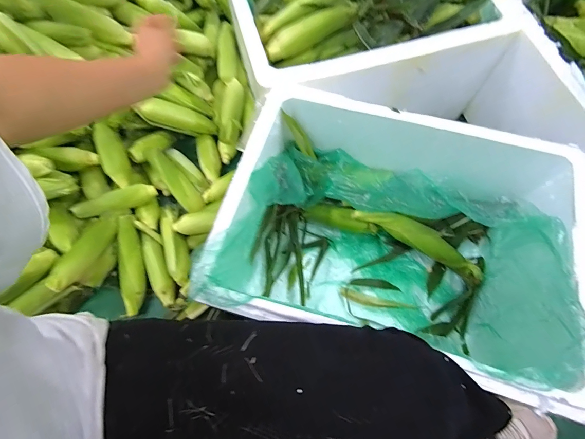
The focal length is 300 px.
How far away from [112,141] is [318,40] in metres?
0.573

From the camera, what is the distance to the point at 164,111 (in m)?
0.820

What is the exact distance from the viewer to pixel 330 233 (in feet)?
2.573

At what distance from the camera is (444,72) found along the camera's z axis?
719 mm

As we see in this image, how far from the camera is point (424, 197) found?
2.298 feet

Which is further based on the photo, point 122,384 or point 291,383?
point 122,384

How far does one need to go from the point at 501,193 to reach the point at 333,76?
0.434 m

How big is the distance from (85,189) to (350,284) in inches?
28.48

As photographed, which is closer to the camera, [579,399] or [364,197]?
[579,399]

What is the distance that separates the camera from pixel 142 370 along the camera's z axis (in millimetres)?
354

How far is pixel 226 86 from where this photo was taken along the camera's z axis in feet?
3.051

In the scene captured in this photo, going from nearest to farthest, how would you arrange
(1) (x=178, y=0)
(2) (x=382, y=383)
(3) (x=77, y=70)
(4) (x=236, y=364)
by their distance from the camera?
(2) (x=382, y=383) → (4) (x=236, y=364) → (3) (x=77, y=70) → (1) (x=178, y=0)

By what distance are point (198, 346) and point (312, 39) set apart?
67.0 cm

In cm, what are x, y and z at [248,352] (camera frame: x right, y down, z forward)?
(-4.8, 14.5, 33.2)

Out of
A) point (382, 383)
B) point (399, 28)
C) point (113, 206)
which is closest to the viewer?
point (382, 383)

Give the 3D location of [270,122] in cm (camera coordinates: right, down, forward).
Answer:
(-4.3, -18.9, 59.2)

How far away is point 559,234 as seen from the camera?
50.6 centimetres

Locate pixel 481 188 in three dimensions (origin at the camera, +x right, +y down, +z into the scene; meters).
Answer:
(0.405, -0.067, 0.653)

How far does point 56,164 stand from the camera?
75.5 cm

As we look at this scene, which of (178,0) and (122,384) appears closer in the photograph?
(122,384)

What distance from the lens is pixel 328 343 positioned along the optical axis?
332 millimetres

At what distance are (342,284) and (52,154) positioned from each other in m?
0.780

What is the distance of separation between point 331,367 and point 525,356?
0.422 m
